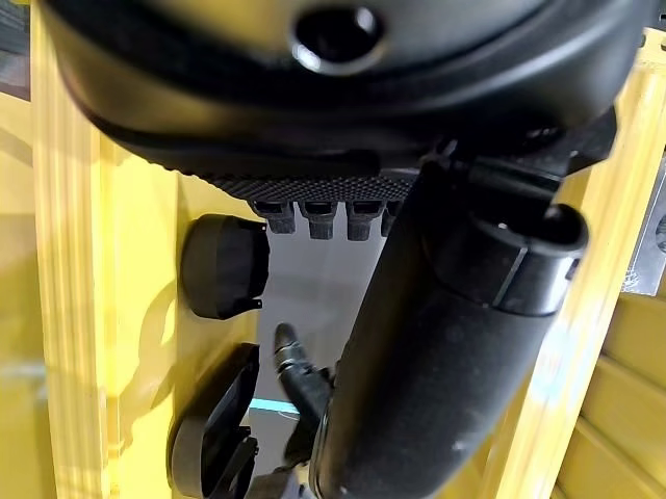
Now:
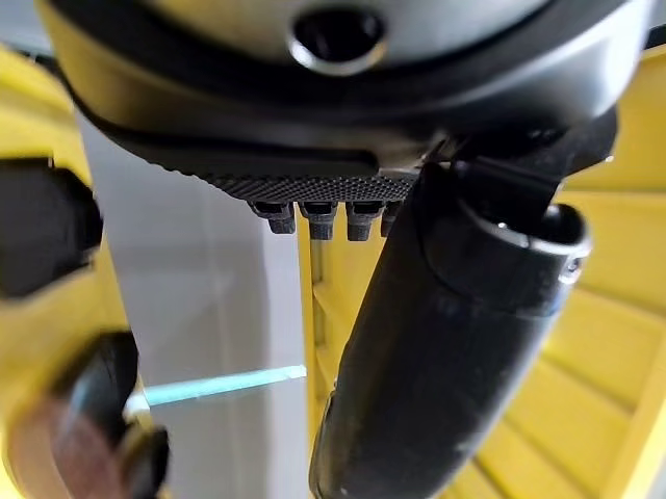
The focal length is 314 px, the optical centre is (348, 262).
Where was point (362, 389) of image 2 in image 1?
on the gripper
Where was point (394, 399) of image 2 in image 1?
on the gripper
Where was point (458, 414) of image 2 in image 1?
on the gripper
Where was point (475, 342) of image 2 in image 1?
on the gripper
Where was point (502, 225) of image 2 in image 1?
on the gripper
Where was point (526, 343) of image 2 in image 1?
on the gripper
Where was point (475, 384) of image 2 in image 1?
on the gripper
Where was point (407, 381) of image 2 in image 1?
on the gripper
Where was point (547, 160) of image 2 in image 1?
on the gripper
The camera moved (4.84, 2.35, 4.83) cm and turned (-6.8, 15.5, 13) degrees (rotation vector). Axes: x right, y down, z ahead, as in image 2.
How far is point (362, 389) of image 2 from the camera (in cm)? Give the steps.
In image 1: it moves with the camera, so can't triangulate
Depth ≈ 7.3 cm
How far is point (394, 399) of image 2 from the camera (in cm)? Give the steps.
In image 1: it moves with the camera, so can't triangulate
Depth ≈ 7.0 cm
